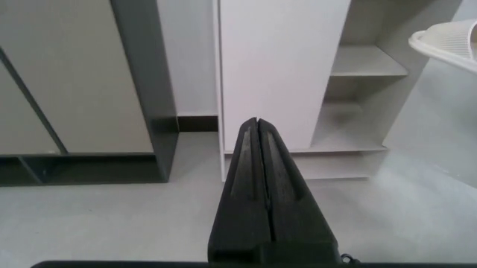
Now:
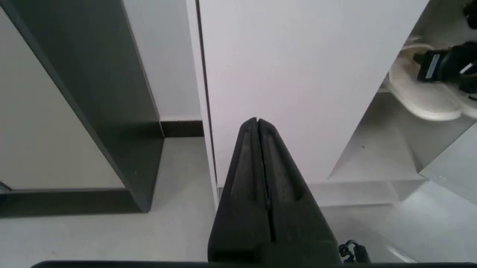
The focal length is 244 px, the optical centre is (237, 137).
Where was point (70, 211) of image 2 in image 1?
[103, 184]
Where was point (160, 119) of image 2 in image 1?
[177, 114]
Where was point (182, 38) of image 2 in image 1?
[198, 47]
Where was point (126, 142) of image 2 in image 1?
[155, 120]
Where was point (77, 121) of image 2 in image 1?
[129, 93]
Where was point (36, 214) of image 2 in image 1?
[76, 185]
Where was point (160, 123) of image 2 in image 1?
[177, 118]
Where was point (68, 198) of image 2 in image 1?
[101, 174]
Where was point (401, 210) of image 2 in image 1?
[376, 184]
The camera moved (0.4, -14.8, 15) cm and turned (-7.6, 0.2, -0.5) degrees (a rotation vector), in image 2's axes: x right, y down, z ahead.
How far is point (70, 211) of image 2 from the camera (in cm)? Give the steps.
In image 1: (103, 184)
Lens distortion: small
Corrected for the turn = (103, 184) rotated by (7.6, -0.2, 0.5) degrees = (104, 150)
Disparity in y = 150 - 211 = -61 px
Pixels from centre = 150 - 137 = 13 px
Depth = (focal length · move down - pixels from centre · move ahead) / disparity = (244 · (-14.8) - 13 · 15) / (-61) = (-3611.2 - 195) / (-61) = -3806.2 / (-61) = 62.4 cm
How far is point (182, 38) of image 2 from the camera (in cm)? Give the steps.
In image 1: (198, 47)
Lens distortion: small
Corrected for the turn = (198, 47) rotated by (7.6, -0.2, 0.5) degrees = (196, 8)
Disparity in y = 8 - 38 = -30 px
Pixels from centre = 8 - 137 = -129 px
Depth = (focal length · move down - pixels from centre · move ahead) / disparity = (244 · (-14.8) - (-129) · 15) / (-30) = (-3611.2 - (-1935)) / (-30) = -1676.2 / (-30) = 55.9 cm
